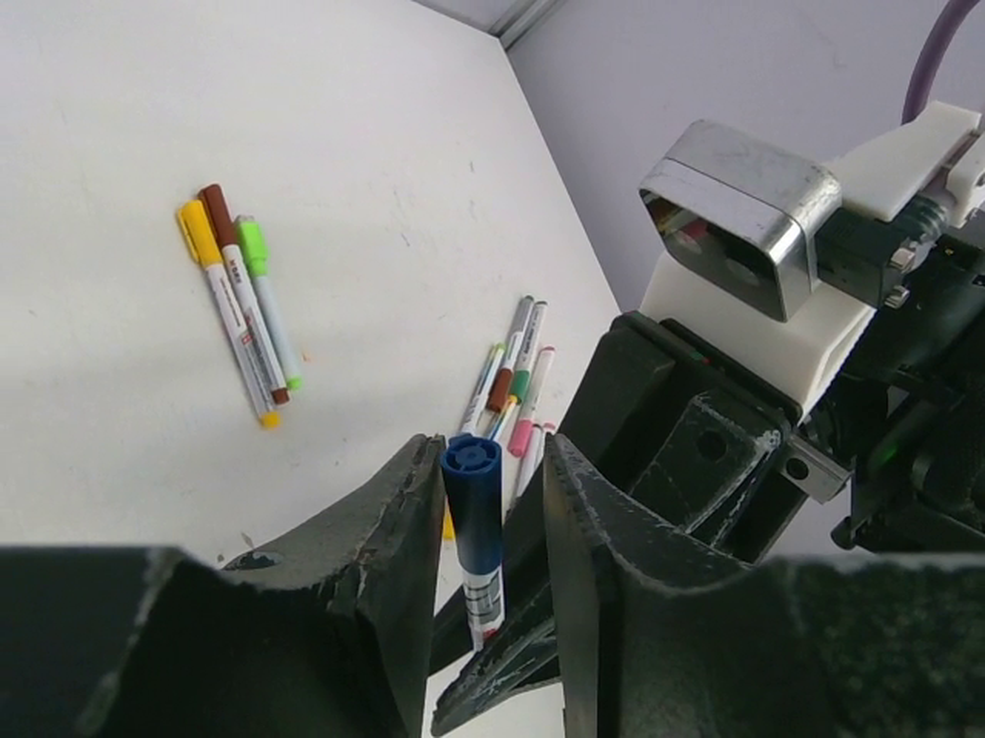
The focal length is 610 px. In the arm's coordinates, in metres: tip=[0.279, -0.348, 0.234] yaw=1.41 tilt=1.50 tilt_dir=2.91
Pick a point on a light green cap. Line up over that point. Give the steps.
Light green cap: at (248, 229)
Spot straight below the gripper: (175, 595)
Error right in the image ≈ -0.026 m (measured in the arm's xy plane; from this camera angle, the point appears right of the landing spot)
Error up in the image ≈ 0.206 m
Image right, in the arm's axes = (cos(yaw), sin(yaw)) = (cos(1.41), sin(1.41)) = (0.160, 0.987)
Image up, in the arm's axes = (-sin(yaw), cos(yaw)) = (-0.987, 0.160)
Move = error right · image right + error up · image up = -0.026 · (0.160, 0.987) + 0.206 · (-0.987, 0.160) = (-0.207, 0.007) m
Target = tip + move = (0.279, -0.348) + (-0.207, 0.007) = (0.072, -0.341) m
Length of the move = √((-0.207)² + 0.007²) = 0.207 m
Lined up to begin with (within 0.02 m)? 0.207 ≥ 0.02, so no
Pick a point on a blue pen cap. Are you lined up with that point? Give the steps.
Blue pen cap: at (473, 460)
Spot straight below the gripper: (175, 595)
Error right in the image ≈ -0.019 m (measured in the arm's xy plane; from this camera angle, the point appears right of the landing spot)
Error up in the image ≈ -0.014 m (measured in the arm's xy plane; from this camera angle, the point appears above the landing spot)
Image right, in the arm's axes = (cos(yaw), sin(yaw)) = (cos(1.41), sin(1.41)) = (0.160, 0.987)
Image up, in the arm's axes = (-sin(yaw), cos(yaw)) = (-0.987, 0.160)
Move = error right · image right + error up · image up = -0.019 · (0.160, 0.987) + (-0.014) · (-0.987, 0.160) = (0.011, -0.021) m
Target = tip + move = (0.279, -0.348) + (0.011, -0.021) = (0.290, -0.369) m
Length of the move = √(0.011² + (-0.021)²) = 0.024 m
Lined up (within 0.02 m)? 0.024 ≥ 0.02, so no
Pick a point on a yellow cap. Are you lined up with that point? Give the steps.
Yellow cap: at (193, 219)
Spot straight below the gripper: (175, 595)
Error right in the image ≈ -0.055 m (measured in the arm's xy plane; from this camera angle, the point appears right of the landing spot)
Error up in the image ≈ 0.198 m
Image right, in the arm's axes = (cos(yaw), sin(yaw)) = (cos(1.41), sin(1.41)) = (0.160, 0.987)
Image up, in the arm's axes = (-sin(yaw), cos(yaw)) = (-0.987, 0.160)
Move = error right · image right + error up · image up = -0.055 · (0.160, 0.987) + 0.198 · (-0.987, 0.160) = (-0.204, -0.023) m
Target = tip + move = (0.279, -0.348) + (-0.204, -0.023) = (0.075, -0.371) m
Length of the move = √((-0.204)² + (-0.023)²) = 0.205 m
Lined up (within 0.02 m)? 0.205 ≥ 0.02, so no
